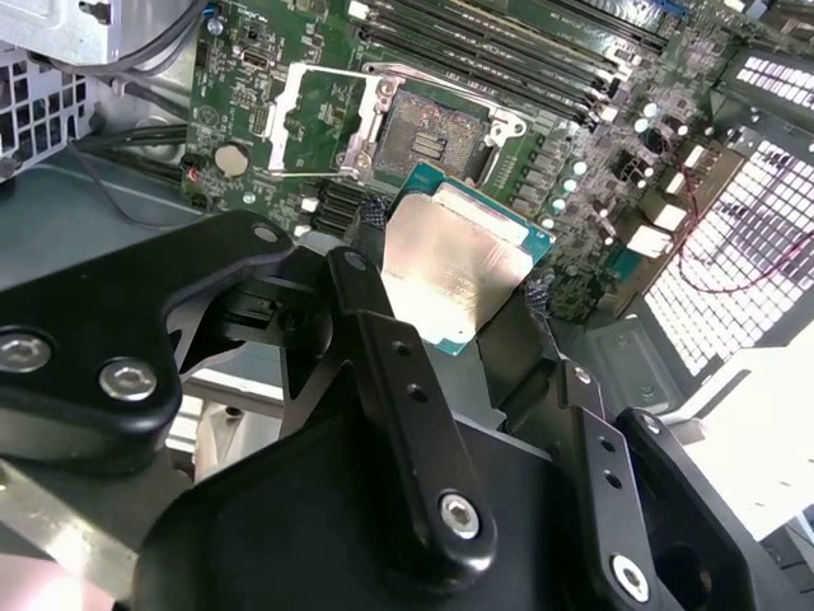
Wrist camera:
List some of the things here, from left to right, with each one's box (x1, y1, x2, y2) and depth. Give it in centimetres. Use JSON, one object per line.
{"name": "black cable", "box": [50, 0, 210, 76], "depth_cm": 23.3}
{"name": "black cable", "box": [75, 125, 187, 151], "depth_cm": 32.2}
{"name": "black cable", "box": [88, 149, 182, 187], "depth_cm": 34.0}
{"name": "black cable", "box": [125, 81, 190, 120], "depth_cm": 31.0}
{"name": "black cable", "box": [125, 13, 206, 78], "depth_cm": 23.6}
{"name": "green computer motherboard", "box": [184, 0, 768, 322], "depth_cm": 29.4}
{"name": "black RAM slot", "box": [312, 219, 347, 238], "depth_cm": 34.2}
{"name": "black RAM slot", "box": [318, 204, 355, 227], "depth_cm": 33.4}
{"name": "black RAM slot", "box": [321, 190, 362, 213], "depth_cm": 33.1}
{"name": "black RAM slot", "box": [322, 182, 365, 204], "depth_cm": 32.5}
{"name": "black RAM slot", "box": [324, 195, 359, 216], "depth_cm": 33.3}
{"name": "black RAM slot", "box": [365, 27, 586, 125], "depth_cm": 27.5}
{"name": "black RAM slot", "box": [371, 6, 600, 95], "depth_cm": 28.2}
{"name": "black RAM slot", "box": [376, 0, 618, 76], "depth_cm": 27.5}
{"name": "black RAM slot", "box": [378, 15, 594, 108], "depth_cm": 28.5}

